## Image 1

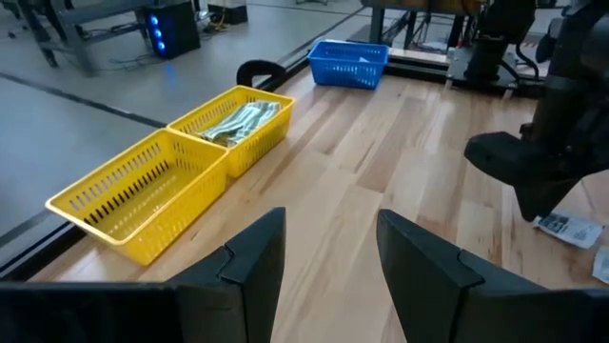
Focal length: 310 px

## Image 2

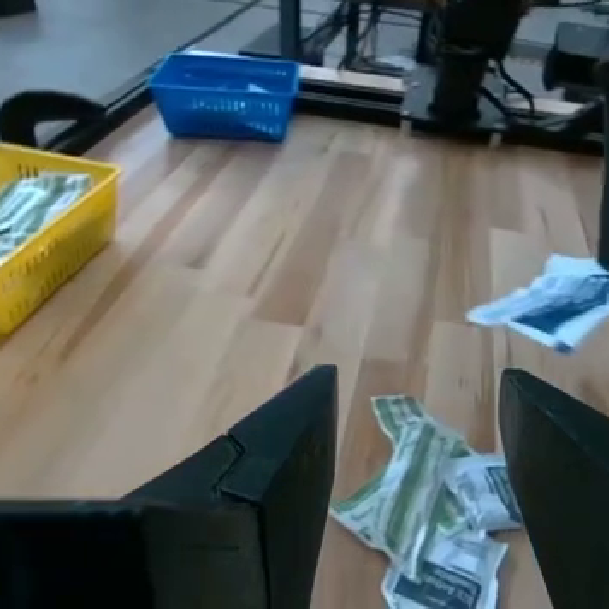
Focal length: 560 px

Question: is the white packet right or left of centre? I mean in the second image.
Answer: Right

